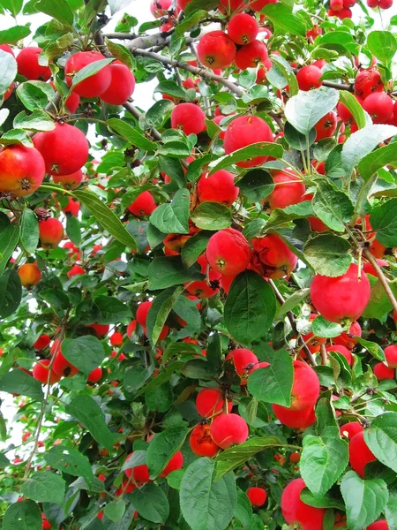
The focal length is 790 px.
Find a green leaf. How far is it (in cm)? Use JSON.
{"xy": [249, 307], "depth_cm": 60.2}
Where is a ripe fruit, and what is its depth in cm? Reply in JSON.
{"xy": [340, 295], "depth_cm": 52.8}
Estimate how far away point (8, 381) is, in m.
0.73
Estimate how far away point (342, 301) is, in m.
0.53
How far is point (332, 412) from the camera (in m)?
0.60
